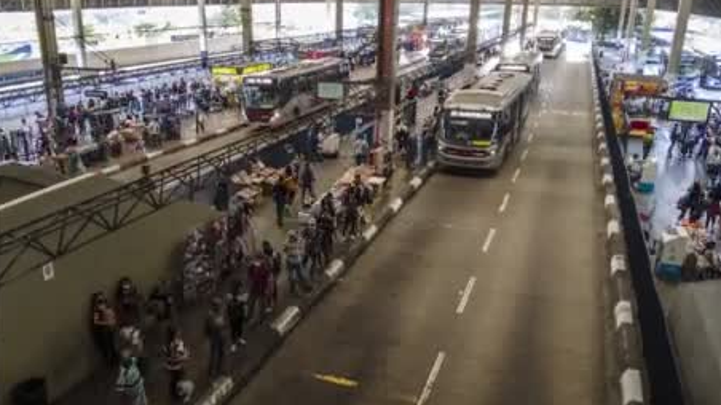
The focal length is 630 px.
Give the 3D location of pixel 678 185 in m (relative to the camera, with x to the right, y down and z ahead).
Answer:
(13.12, -0.67, 26.78)

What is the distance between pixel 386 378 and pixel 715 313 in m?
6.18

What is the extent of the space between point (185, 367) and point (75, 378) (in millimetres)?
1966

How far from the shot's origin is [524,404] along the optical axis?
11.1 m

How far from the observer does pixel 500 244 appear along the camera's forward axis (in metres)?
18.5

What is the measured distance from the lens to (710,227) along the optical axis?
2108 centimetres

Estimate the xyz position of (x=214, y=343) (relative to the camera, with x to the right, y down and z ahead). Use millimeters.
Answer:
(-2666, 2578, 11242)

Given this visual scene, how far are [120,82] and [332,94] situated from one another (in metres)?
21.5

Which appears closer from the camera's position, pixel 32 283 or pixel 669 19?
pixel 32 283

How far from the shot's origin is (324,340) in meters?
13.1

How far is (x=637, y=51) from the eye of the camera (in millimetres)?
65663

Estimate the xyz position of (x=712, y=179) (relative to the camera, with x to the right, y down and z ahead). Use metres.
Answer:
(13.75, -0.89, 25.47)

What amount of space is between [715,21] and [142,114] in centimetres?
5049

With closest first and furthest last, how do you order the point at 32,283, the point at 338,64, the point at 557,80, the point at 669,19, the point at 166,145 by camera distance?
the point at 32,283 < the point at 166,145 < the point at 338,64 < the point at 557,80 < the point at 669,19

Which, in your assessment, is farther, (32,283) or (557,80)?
(557,80)

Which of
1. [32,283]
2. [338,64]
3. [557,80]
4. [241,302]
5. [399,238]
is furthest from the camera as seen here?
[557,80]

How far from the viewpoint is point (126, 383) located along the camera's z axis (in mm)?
9349

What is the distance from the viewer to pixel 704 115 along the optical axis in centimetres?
2607

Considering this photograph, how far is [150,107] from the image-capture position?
35.8m

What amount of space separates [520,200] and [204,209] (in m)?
12.4

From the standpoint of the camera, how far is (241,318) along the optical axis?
12124mm

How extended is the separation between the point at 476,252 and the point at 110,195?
33.4ft

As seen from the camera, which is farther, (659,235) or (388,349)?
(659,235)
